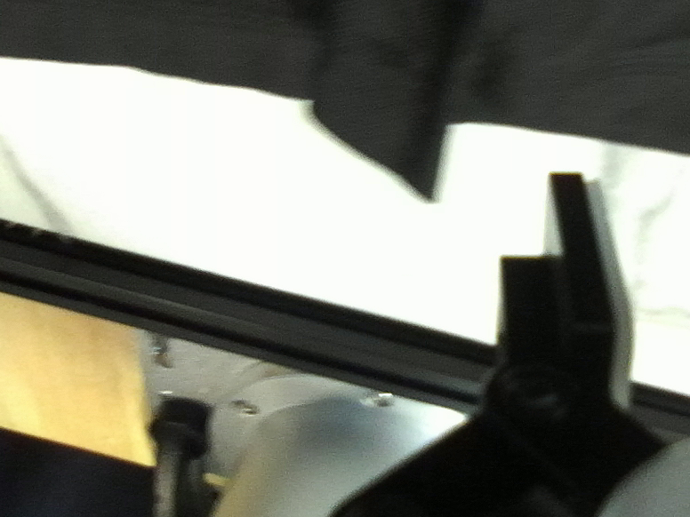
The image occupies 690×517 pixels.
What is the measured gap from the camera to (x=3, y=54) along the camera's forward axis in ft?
0.882

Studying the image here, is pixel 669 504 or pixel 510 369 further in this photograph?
pixel 510 369

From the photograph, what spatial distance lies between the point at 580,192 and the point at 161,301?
0.701 feet

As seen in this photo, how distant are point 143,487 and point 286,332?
16.58 inches

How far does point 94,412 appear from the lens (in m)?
0.434

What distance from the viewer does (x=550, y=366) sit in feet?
0.344

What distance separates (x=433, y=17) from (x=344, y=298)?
0.117m

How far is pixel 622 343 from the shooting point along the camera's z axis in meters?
0.108

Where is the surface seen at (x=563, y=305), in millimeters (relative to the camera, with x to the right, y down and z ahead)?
(25, 5, 109)

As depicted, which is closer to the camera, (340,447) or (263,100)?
(263,100)

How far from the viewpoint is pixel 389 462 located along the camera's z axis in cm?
31.7

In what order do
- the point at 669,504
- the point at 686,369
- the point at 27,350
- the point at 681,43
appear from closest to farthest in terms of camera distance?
the point at 669,504
the point at 681,43
the point at 686,369
the point at 27,350

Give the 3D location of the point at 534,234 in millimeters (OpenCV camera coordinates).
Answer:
(53, -7, 265)

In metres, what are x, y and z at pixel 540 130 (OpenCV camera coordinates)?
(0.048, -0.032, 0.234)

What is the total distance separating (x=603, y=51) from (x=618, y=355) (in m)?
0.123

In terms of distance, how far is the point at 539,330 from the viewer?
0.117 meters

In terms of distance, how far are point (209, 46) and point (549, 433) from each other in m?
0.177

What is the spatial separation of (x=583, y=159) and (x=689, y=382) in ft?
0.305

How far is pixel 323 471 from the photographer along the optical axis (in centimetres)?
31.9

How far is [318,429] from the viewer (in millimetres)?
334

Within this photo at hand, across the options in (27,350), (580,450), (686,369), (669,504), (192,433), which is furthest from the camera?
(27,350)

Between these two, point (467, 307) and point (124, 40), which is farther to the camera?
point (467, 307)

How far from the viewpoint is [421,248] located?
28.3cm
